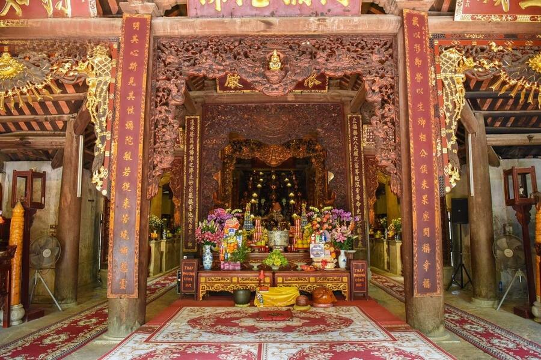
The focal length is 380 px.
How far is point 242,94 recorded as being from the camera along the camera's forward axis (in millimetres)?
7391

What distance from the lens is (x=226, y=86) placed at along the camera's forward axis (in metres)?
7.25

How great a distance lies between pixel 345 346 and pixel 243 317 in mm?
1545

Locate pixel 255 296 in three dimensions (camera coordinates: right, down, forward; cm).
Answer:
(-21, 163, 537)

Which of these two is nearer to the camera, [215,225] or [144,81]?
[144,81]

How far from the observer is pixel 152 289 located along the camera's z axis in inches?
286

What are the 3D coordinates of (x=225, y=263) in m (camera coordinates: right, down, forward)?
(-0.70, 1.29, 5.91)

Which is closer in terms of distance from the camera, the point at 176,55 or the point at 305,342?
the point at 305,342

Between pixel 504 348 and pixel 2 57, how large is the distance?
624 cm

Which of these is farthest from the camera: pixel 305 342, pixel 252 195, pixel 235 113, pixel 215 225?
pixel 252 195

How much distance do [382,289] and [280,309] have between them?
2.87 meters

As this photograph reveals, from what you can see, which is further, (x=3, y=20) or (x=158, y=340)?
(x=3, y=20)

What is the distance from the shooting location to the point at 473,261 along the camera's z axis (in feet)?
19.8

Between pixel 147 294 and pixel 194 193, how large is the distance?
1.95 m

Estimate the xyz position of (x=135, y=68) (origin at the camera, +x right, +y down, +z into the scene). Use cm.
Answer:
(-150, -125, 426)

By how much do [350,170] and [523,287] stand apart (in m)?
3.47

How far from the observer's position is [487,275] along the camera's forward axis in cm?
582

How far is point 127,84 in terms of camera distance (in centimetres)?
423

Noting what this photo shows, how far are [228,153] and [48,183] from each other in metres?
3.69

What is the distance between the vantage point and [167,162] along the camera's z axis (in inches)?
169

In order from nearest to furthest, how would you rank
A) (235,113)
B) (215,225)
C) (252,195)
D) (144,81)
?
(144,81), (215,225), (235,113), (252,195)

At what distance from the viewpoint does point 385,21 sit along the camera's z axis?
436cm

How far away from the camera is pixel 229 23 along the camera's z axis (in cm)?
438
